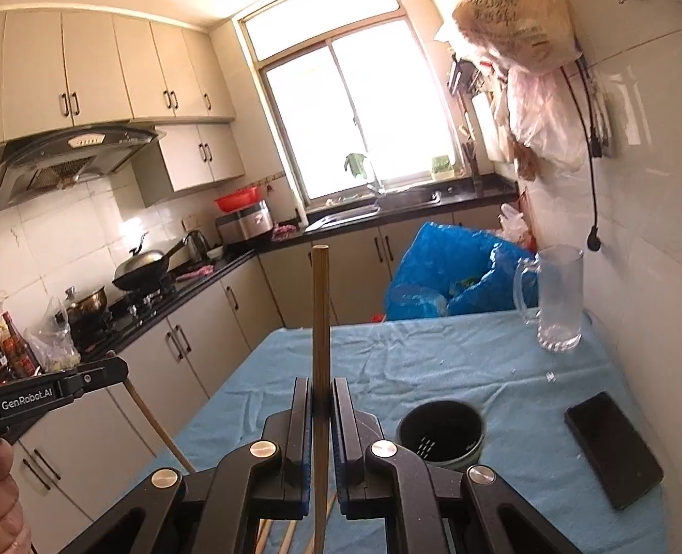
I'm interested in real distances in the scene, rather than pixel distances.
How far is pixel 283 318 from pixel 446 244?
1322 mm

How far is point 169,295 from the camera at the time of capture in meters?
1.297

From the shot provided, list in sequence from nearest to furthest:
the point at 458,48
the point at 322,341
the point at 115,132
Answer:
1. the point at 322,341
2. the point at 458,48
3. the point at 115,132

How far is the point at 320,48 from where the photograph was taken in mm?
1805

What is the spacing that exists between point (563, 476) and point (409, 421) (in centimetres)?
19.7

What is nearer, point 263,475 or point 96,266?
point 263,475

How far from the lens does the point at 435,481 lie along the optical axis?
0.068 m

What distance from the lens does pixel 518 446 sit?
289 mm

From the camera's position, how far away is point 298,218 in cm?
203.0

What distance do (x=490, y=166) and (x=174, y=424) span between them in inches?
82.72

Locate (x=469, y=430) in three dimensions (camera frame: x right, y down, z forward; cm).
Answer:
(12.6, 14.3, 26.0)

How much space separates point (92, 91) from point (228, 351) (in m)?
1.500

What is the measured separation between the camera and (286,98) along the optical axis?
2.030 m

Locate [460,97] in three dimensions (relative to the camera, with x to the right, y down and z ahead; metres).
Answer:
(0.691, -1.024, 1.506)

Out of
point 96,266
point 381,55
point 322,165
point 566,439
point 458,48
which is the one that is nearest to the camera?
point 566,439

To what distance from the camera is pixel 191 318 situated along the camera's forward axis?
1262mm

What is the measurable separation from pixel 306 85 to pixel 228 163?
79.2cm

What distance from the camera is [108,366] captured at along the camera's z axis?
161 mm

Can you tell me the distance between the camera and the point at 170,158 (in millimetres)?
1535

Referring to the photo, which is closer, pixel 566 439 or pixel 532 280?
pixel 566 439

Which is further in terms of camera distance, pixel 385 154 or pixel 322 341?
pixel 385 154

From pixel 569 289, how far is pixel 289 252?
4.935 feet

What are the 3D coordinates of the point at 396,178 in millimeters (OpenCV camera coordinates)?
(375, -664, 2036)
